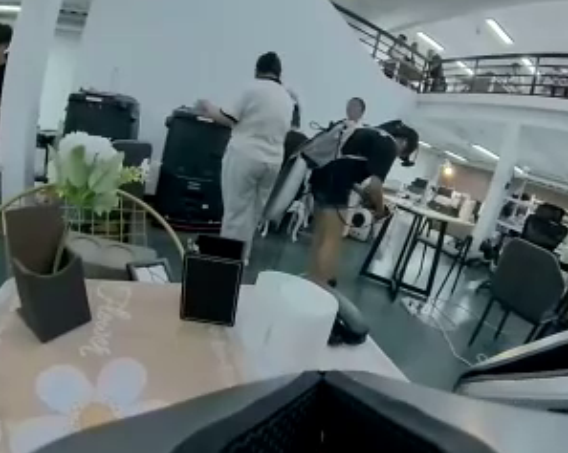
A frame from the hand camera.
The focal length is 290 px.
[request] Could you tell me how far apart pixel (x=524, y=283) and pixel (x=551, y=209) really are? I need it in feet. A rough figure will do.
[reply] About 5 ft apart.
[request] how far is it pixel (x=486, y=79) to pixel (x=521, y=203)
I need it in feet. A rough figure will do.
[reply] Best guess: 7 ft.
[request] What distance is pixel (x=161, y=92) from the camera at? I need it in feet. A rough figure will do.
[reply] Roughly 8 ft from the viewpoint.
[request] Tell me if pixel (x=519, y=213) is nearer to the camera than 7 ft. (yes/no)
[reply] no
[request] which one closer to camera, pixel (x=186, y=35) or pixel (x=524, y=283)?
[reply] Pixel (x=524, y=283) is nearer.
